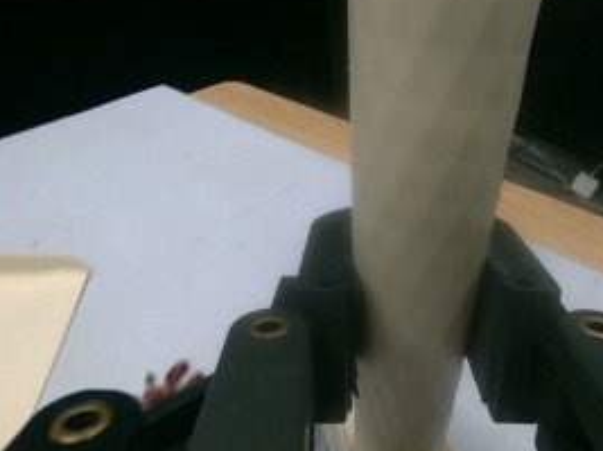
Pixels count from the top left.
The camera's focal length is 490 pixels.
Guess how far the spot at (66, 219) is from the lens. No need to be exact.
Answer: 16 inches
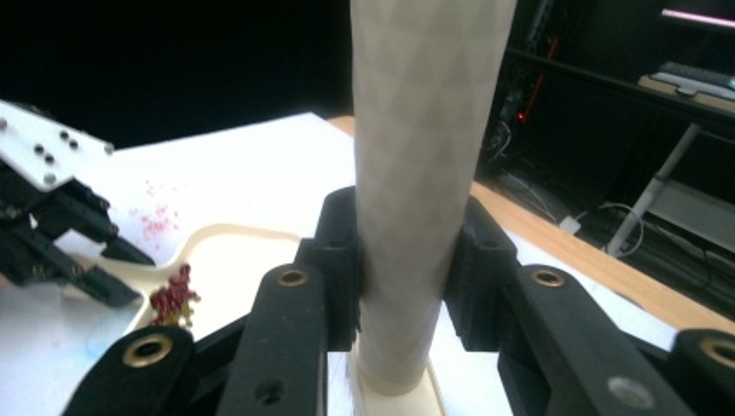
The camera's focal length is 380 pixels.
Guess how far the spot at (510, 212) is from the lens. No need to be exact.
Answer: 21 inches
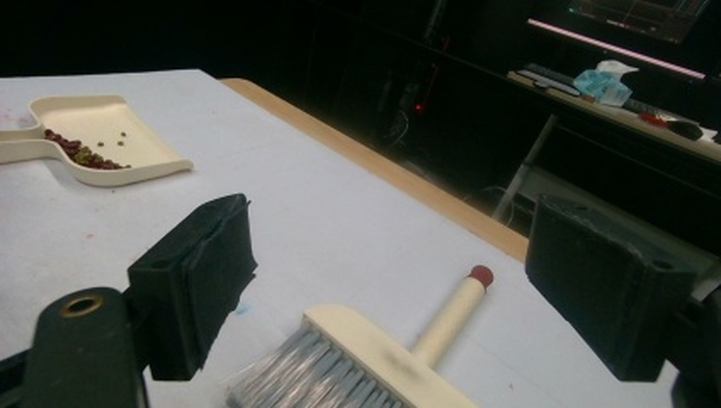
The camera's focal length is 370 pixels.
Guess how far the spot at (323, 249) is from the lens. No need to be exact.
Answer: 14 inches
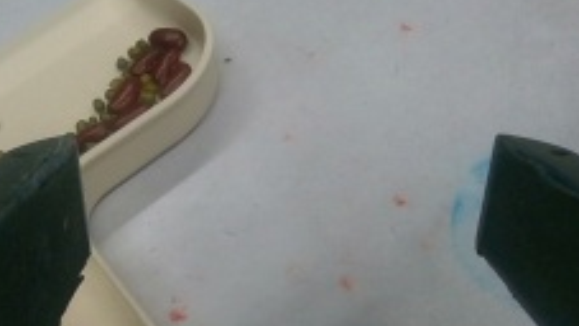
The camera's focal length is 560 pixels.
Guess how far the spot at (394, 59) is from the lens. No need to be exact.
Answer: 8 inches
